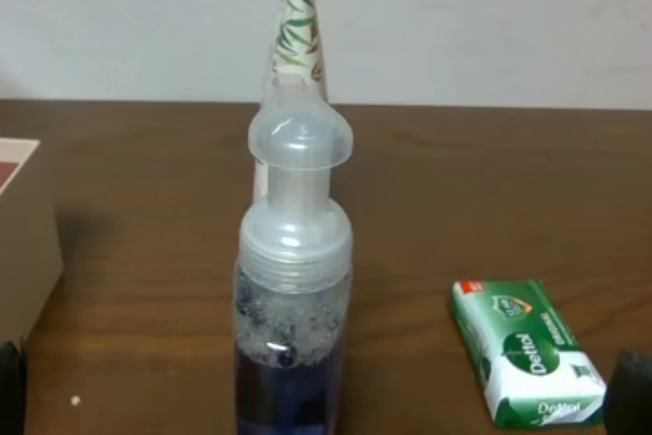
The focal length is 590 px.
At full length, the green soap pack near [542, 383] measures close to 8.4 centimeters.
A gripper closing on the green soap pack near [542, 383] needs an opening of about 5.4 centimeters.
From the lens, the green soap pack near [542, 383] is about 28.1 centimeters away.
